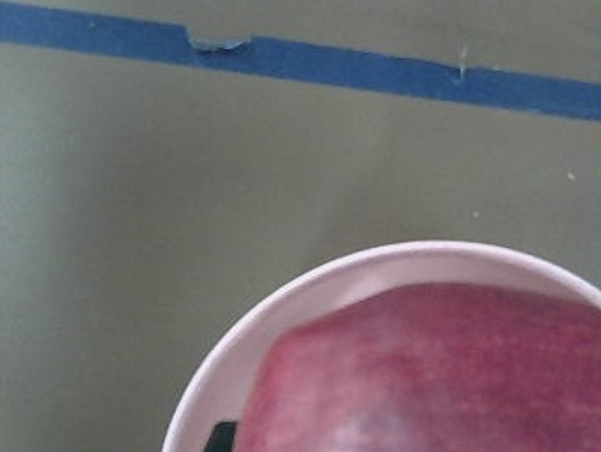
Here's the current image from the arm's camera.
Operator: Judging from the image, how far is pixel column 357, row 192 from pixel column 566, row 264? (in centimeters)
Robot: 6.1
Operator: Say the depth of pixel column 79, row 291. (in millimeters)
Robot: 226
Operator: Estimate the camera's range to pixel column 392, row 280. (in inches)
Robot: 7.4
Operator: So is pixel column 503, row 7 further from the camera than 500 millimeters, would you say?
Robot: No.
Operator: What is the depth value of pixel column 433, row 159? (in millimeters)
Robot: 218
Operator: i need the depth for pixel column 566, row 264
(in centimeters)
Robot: 22.1
